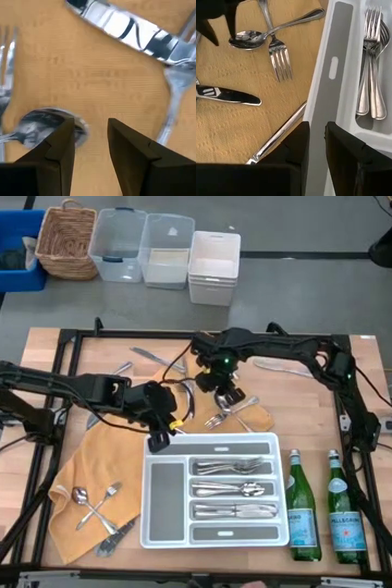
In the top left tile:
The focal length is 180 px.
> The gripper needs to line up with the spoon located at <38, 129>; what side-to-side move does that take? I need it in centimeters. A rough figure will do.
Left by 4cm.
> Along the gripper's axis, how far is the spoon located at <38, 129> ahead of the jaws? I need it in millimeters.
28mm.
